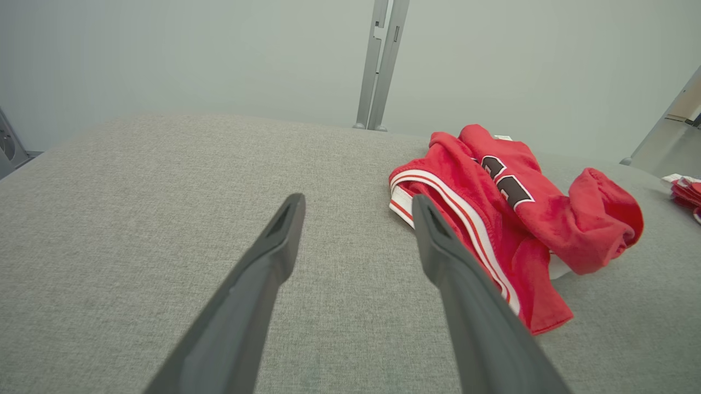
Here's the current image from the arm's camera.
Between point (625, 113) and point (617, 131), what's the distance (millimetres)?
65
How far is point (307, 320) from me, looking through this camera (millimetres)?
187
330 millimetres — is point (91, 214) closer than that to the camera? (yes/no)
yes
